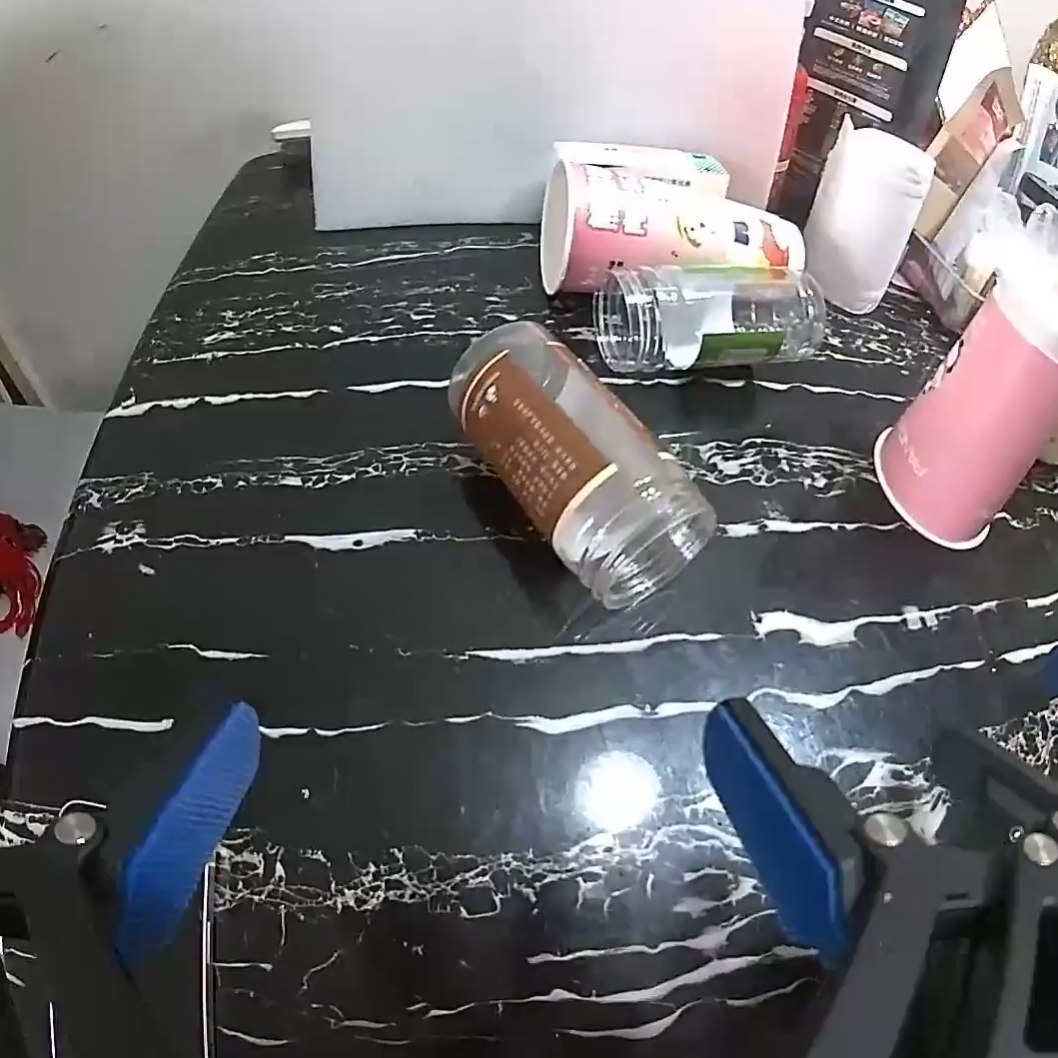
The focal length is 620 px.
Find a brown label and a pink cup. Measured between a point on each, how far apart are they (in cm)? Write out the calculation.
Brown label: at (519, 426), depth ≈ 23.3 cm
Pink cup: at (968, 440), depth ≈ 22.8 cm
Offset in the image plane ≈ 22.2 cm
Depth offset = 23.3 - 22.8 = 0.5 cm
Distance = √(offset in the image plane² + depth offset²) = √(22.2² + 0.5²) = 22.2 cm
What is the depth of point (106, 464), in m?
0.297
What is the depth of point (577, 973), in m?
0.169
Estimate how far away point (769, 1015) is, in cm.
15.2
